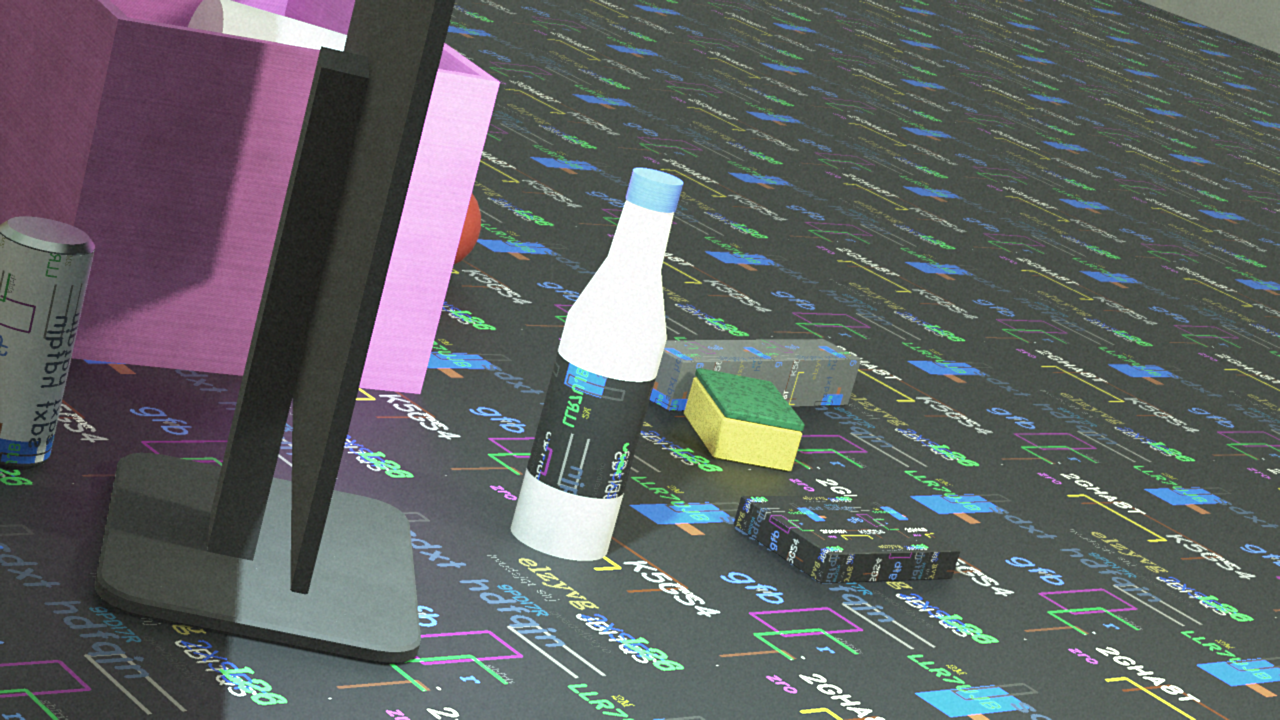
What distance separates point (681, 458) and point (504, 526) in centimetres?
24.8

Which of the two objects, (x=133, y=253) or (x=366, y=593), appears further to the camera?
(x=133, y=253)

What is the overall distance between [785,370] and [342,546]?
594mm

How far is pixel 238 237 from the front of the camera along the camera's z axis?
69.99 inches

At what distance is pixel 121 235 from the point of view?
174.3 cm

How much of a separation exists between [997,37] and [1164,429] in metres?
2.187

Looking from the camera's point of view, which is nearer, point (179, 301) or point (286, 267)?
point (286, 267)

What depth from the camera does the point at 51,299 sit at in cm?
152.0

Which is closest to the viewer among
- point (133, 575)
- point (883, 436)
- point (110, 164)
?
point (133, 575)

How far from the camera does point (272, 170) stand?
177.1 cm

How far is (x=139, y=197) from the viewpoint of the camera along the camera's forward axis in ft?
5.704

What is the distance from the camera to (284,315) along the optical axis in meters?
1.450

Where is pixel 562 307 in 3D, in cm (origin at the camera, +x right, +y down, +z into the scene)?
(-6.1, -4.1, 218.3)

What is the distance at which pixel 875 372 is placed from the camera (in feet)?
7.370

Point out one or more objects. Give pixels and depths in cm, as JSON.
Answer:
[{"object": "box", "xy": [846, 538], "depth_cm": 175.6}, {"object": "sponge", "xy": [743, 420], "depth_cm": 190.5}]

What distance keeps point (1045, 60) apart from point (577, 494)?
281.2cm

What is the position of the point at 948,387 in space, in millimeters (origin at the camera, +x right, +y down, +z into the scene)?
(251, 22, 2262)

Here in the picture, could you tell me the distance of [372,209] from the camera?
1.242m
